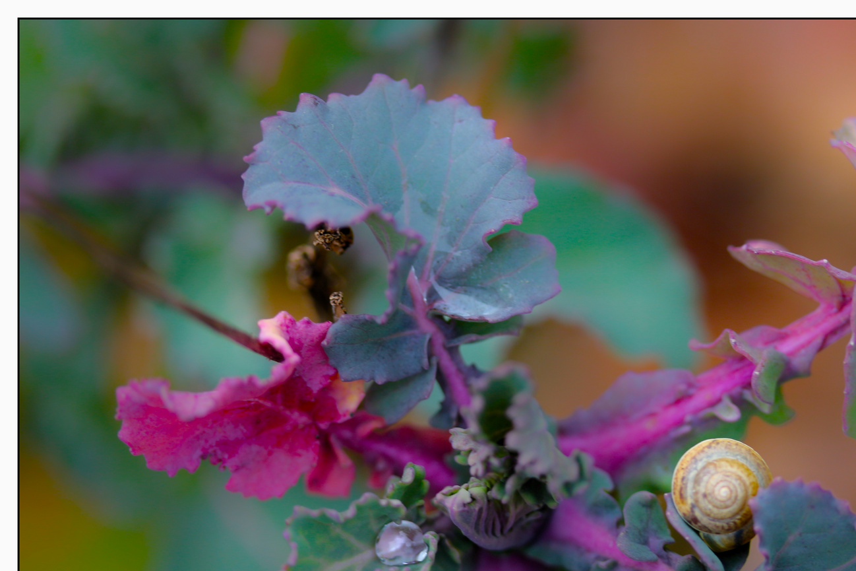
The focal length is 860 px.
estimated depth of the snail shell located at x=719, y=490 (mm): 106
camera range to the pink stem located at x=703, y=394 (mm): 126
Distance (the snail shell located at x=719, y=490, the surface at x=418, y=164) (mm): 57
